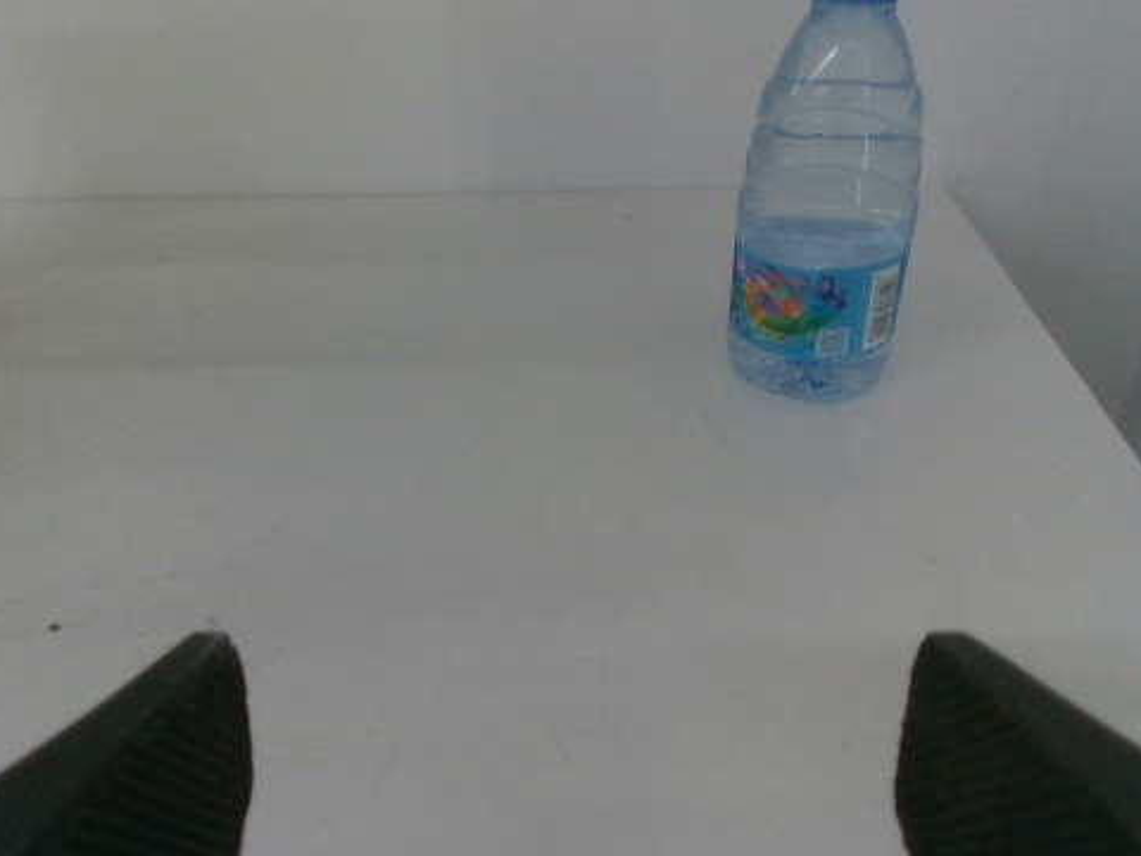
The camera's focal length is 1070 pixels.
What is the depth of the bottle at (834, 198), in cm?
38.9
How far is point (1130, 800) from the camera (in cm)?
8.1
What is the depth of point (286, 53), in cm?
57.7
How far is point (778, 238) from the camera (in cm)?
40.4
